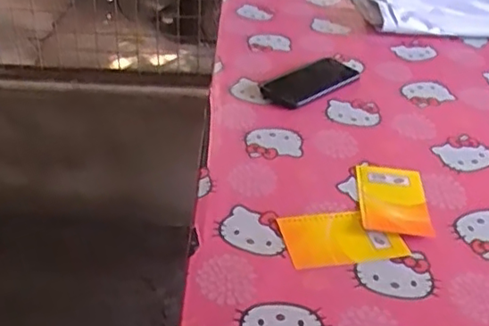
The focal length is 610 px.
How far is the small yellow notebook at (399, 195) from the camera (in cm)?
73.5
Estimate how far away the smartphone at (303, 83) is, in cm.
96.3
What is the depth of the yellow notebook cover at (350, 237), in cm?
68.1
